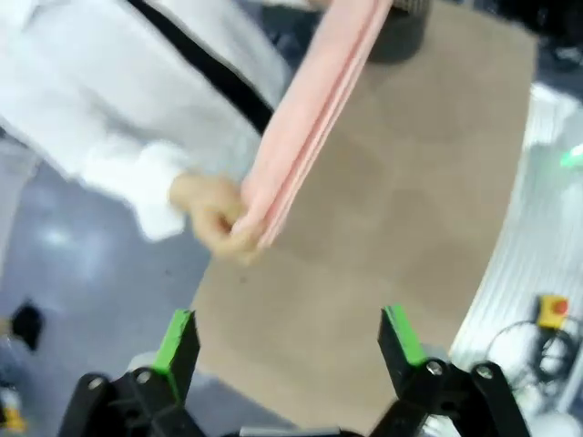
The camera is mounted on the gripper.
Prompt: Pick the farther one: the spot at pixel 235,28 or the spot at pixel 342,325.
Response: the spot at pixel 342,325

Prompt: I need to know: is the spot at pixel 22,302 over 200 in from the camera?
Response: no

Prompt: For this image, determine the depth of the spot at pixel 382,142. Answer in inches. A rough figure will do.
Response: about 29 in

